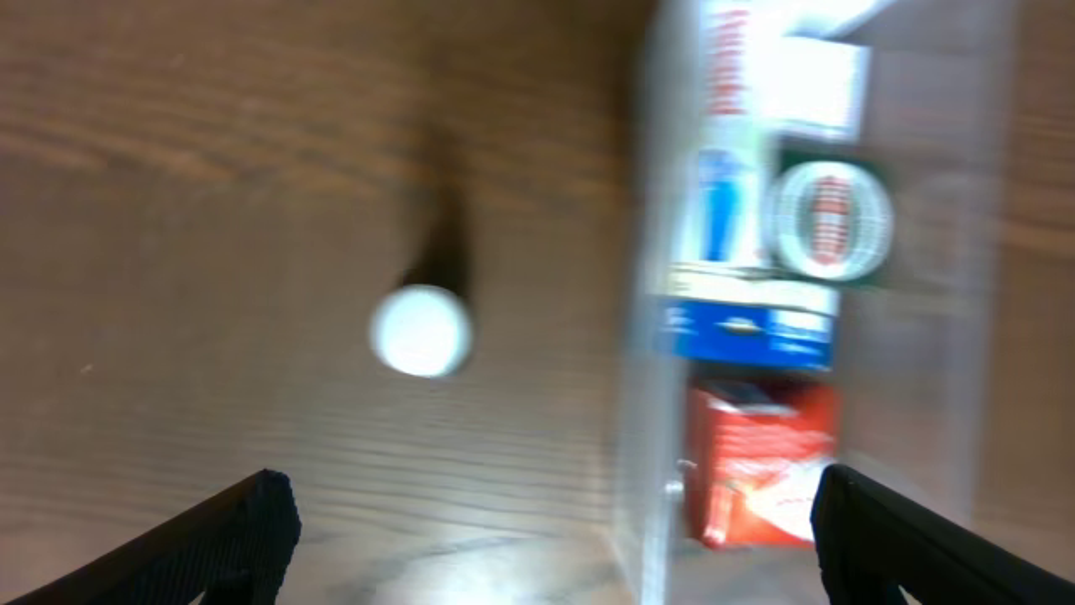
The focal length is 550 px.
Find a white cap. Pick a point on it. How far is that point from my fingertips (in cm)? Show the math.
Where the fingertips would meet: at (537, 496), depth: about 9.5 cm
White cap: at (420, 326), depth: about 18.2 cm
Ahead = object depth - fingertip depth = 18.2 - 9.5 = 8.7 cm
Right of the fingertips: about -4.0 cm
Down from the fingertips: about -2.6 cm
Distance = sqrt(ahead^2 + right^2 + down^2) = sqrt(8.7^2 + (-4.0)^2 + (-2.6)^2) = 9.9 cm
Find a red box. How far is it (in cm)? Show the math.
Pixel: (760, 427)
Edge pixels: (761, 387), (761, 545)
Size in pixels = 545 - 387 = 158 px
True size: about 8.3 cm
Depth = focal length * true size / size in pixels = 550 * 8.3 / 158 = 28.9 cm
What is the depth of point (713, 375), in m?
0.299
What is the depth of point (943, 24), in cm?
32.4
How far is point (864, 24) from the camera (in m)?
0.318
